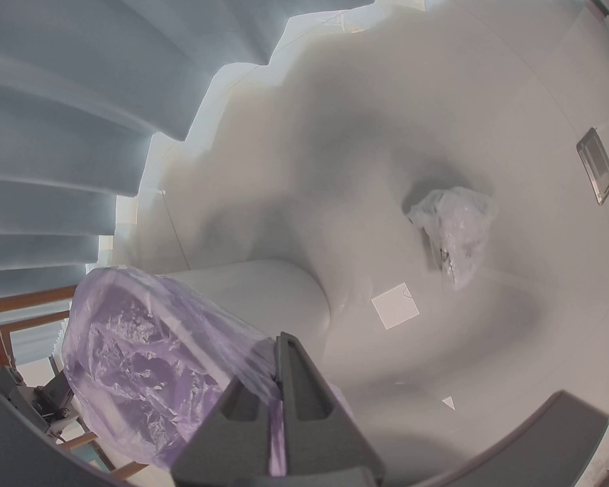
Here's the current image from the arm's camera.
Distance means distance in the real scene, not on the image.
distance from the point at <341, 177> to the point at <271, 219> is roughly 0.126 meters
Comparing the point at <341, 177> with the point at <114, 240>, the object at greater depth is the point at <114, 240>.
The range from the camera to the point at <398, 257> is 0.271 meters.
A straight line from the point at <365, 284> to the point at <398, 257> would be 0.059 meters long.
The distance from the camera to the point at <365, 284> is 0.286 meters.
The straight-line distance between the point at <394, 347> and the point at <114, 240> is 0.764 meters.
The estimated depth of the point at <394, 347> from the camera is 0.276 meters.
